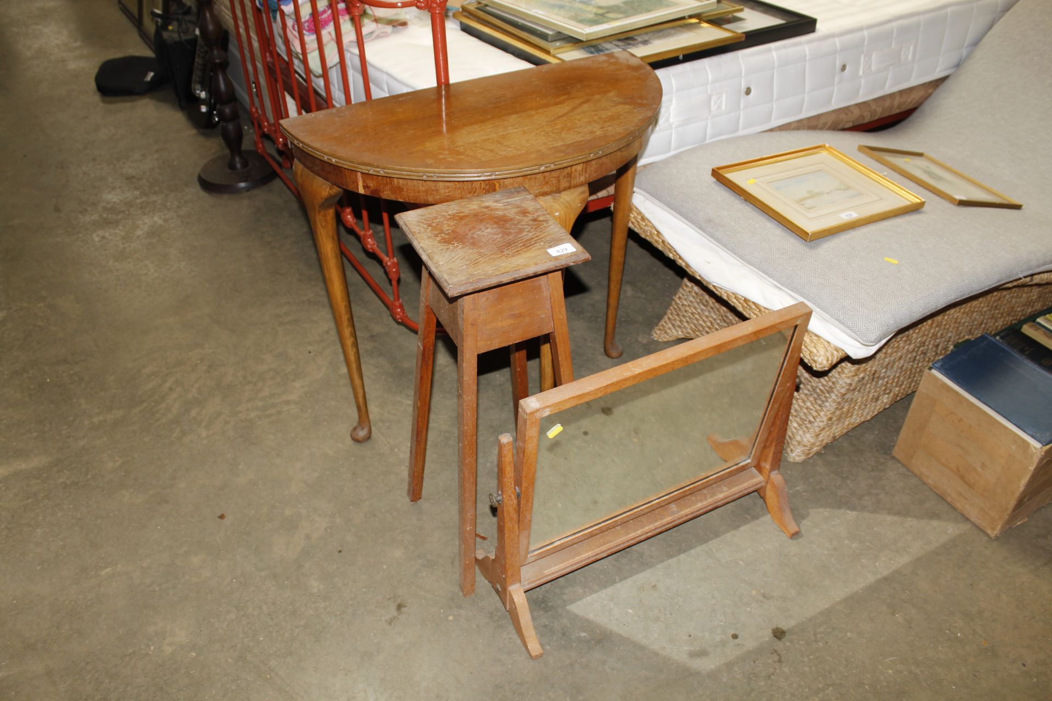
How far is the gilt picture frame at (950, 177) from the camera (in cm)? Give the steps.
Edge pixels: (858, 146), (1021, 206)
True size ~ 41.5 cm
Size in pixels = sqrt((1021 - 858)**2 + (206 - 146)**2) = 174 px
Focal length ~ 770 px
Depth = focal length * true size / size in pixels = 770 * 41.5 / 174 = 183.6 cm
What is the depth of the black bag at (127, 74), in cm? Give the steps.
Edge pixels: (94, 80), (167, 75)
True size ~ 31.8 cm
Size in pixels = sqrt((167 - 94)**2 + (80 - 75)**2) = 73 px
Depth = focal length * true size / size in pixels = 770 * 31.8 / 73 = 335.4 cm
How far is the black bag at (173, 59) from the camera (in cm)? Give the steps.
Edge pixels: (188, 14), (182, 108)
True size ~ 39.3 cm
Size in pixels = sqrt((188 - 182)**2 + (108 - 14)**2) = 94 px
Depth = focal length * true size / size in pixels = 770 * 39.3 / 94 = 321.9 cm
